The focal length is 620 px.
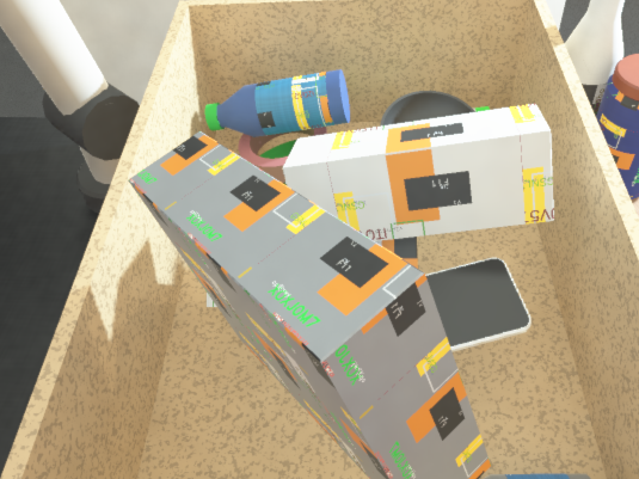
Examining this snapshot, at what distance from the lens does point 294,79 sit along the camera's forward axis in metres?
0.681

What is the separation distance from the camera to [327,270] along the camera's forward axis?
274 millimetres

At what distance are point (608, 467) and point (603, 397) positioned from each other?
5.4 centimetres

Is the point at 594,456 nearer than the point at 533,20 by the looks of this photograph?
Yes

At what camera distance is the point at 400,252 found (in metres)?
0.516

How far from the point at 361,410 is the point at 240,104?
483mm

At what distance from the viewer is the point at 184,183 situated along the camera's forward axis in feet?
1.213

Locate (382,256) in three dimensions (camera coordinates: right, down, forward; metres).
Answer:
(0.027, 0.007, 0.268)

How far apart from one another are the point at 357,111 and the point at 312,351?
23.33 inches

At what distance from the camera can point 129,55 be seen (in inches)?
45.39

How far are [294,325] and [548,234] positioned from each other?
1.449 ft

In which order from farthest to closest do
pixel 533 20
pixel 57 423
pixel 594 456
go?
1. pixel 533 20
2. pixel 594 456
3. pixel 57 423

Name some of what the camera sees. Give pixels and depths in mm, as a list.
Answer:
- box (431, 173): 474 mm
- bottle (283, 105): 673 mm

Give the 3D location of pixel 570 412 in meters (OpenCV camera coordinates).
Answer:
(0.213, 0.147, 0.521)

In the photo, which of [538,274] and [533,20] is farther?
[533,20]

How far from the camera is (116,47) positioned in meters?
1.143

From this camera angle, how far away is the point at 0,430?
0.559m

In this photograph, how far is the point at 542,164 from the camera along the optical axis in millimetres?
458
